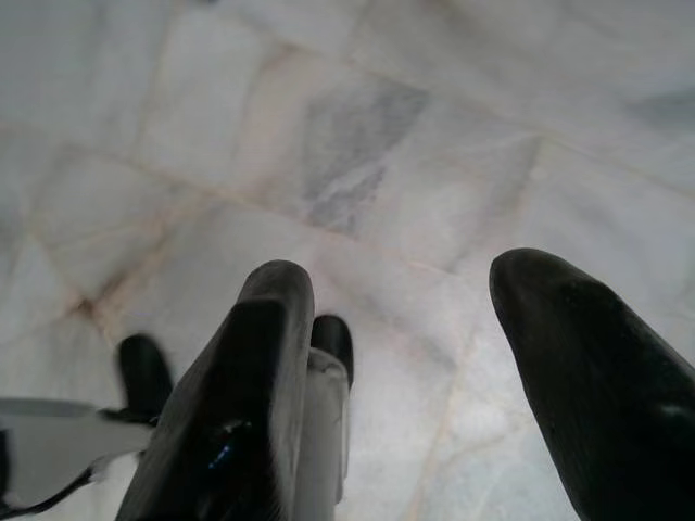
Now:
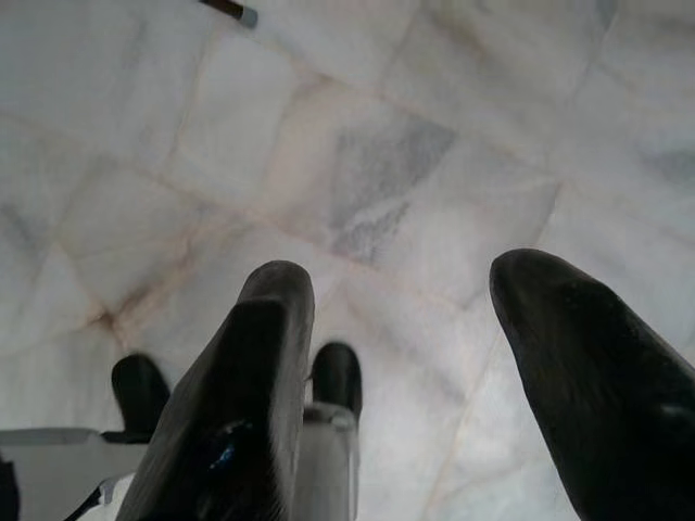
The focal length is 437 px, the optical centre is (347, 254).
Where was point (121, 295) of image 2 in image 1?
[98, 282]
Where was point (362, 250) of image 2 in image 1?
[339, 219]
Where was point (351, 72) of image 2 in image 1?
[316, 39]
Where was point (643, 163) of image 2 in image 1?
[625, 110]
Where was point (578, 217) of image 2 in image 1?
[560, 171]
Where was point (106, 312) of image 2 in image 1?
[85, 300]
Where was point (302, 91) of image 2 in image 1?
[268, 63]
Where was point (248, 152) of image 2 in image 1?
[217, 129]
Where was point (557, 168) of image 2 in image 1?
[536, 122]
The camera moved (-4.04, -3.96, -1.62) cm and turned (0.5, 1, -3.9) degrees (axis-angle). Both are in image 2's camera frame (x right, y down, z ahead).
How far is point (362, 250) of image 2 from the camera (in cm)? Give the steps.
Match in image 1: (339, 219)
Lens distortion: small
Without the rotation = (339, 219) rotated by (-0.5, -1, 3.9) degrees = (334, 222)
Disparity in x = 334 - 362 = -28 px
Pixels from centre = 334 - 347 = -13 px
Depth = (focal length × move right - pixels from centre × move ahead) / disparity = (437 × (-4.04) - (-13) × (-1.62)) / (-28) = (-1765.48 - 21.06) / (-28) = -1786.54 / (-28) = 63.8 cm
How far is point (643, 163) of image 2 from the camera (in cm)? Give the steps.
Match in image 1: (625, 110)
Lens distortion: small
Without the rotation = (625, 110) rotated by (-0.5, -1, 3.9) degrees = (623, 134)
Disparity in y = 134 - 163 = -29 px
Pixels from centre = 134 - 254 = -120 px
Depth = (focal length × move down - pixels from centre × move ahead) / disparity = (437 × (-3.96) - (-120) × (-1.62)) / (-29) = (-1730.52 - 194.4) / (-29) = -1924.92 / (-29) = 66.4 cm
